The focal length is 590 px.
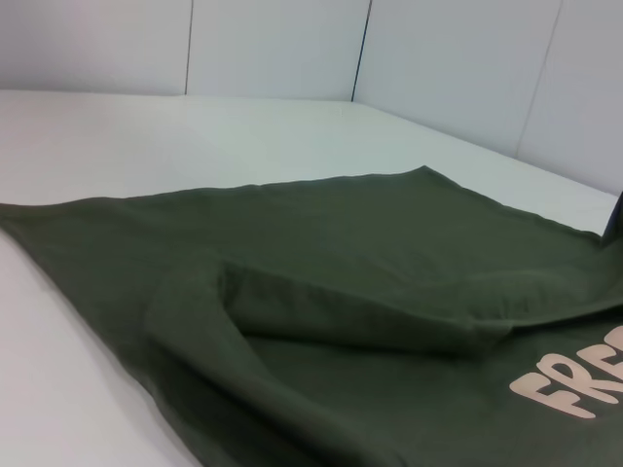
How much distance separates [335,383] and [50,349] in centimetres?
15.1

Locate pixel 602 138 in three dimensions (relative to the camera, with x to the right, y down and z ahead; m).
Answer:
(0.437, -0.146, 0.882)

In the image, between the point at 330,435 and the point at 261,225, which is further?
the point at 261,225

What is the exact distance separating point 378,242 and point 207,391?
27.5 cm

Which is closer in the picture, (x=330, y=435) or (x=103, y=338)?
(x=330, y=435)

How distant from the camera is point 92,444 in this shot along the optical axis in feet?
0.842

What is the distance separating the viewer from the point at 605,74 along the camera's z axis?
34.09 inches

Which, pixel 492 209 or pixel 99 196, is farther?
pixel 492 209

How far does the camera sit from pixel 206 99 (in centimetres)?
99.8

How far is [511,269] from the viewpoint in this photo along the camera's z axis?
517 millimetres

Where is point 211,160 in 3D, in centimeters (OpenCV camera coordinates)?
(-10.8, -9.0, 68.8)

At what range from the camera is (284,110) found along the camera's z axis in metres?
1.033

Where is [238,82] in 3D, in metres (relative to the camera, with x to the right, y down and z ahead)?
(-0.120, -0.278, 1.060)

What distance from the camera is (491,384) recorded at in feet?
1.128

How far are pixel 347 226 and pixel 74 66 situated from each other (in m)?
0.552

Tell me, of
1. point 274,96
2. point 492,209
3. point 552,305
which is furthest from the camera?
point 274,96

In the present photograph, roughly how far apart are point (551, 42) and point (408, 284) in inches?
25.56

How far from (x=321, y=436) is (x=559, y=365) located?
0.196 meters

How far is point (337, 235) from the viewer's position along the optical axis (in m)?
0.529

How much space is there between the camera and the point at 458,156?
36.62 inches

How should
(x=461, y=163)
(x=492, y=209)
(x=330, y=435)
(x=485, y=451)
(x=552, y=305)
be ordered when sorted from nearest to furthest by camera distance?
(x=330, y=435) < (x=485, y=451) < (x=552, y=305) < (x=492, y=209) < (x=461, y=163)

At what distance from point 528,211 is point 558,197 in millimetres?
116

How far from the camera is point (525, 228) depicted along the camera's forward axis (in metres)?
0.629
